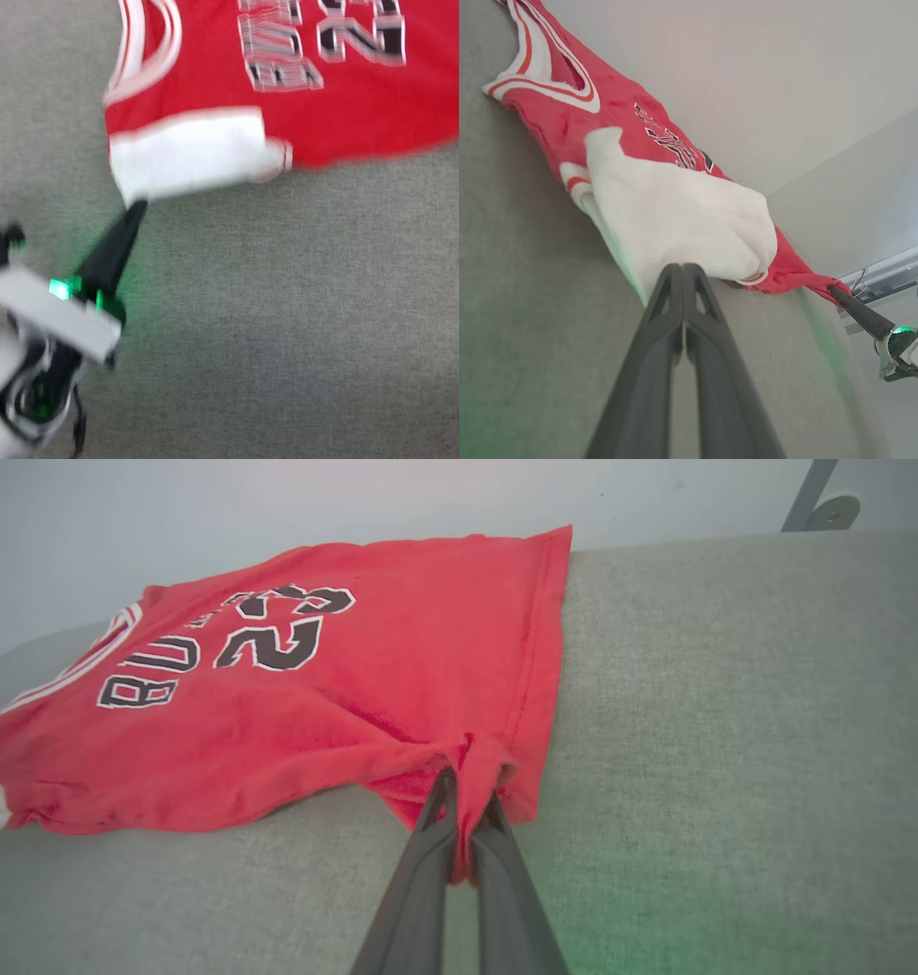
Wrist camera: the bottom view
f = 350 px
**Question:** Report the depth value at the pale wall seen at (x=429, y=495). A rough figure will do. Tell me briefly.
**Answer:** About 34 centimetres.

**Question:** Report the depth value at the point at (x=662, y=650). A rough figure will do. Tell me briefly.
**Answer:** About 16 centimetres.

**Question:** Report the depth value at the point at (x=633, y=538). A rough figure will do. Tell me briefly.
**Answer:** About 36 centimetres.

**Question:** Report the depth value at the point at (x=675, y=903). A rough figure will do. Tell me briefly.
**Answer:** About 11 centimetres.

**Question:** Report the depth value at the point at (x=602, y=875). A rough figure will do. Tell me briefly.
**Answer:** About 12 centimetres.

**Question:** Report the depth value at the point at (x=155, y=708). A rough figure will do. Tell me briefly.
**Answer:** About 20 centimetres.

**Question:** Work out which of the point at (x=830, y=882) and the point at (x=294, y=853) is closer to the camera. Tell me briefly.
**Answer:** Closer: the point at (x=830, y=882)

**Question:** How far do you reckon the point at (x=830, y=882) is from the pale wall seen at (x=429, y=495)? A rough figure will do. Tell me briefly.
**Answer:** 39 centimetres

